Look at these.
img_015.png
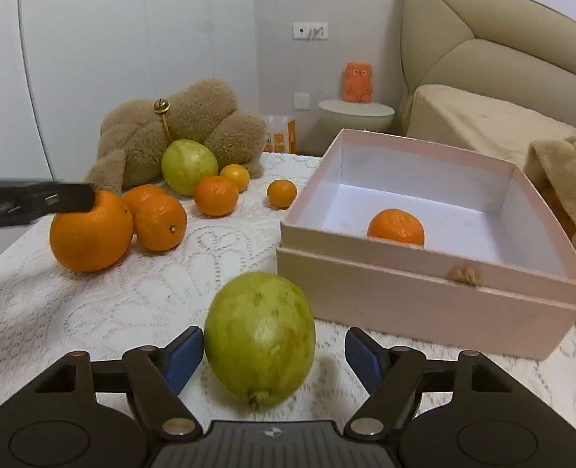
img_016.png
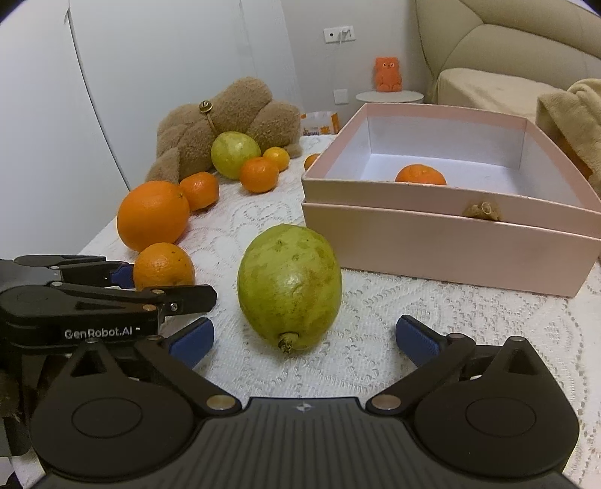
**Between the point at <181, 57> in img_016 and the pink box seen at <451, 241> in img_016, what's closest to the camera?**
pink box seen at <451, 241> in img_016

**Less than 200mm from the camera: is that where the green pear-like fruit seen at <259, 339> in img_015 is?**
yes

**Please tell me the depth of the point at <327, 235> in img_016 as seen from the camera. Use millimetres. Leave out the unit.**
177

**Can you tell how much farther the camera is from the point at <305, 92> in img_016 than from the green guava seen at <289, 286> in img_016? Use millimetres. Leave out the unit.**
1367

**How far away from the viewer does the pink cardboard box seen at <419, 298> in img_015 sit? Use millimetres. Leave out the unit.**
164

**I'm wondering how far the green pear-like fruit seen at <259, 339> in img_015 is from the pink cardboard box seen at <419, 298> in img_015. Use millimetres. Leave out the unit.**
95

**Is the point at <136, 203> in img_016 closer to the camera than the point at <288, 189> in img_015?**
yes

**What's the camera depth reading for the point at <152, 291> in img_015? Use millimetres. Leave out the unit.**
221

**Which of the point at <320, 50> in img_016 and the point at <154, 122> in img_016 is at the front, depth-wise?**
point at <154, 122> in img_016

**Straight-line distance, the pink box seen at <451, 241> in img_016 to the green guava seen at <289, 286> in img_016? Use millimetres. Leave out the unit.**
94

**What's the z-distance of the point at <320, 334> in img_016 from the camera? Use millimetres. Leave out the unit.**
132

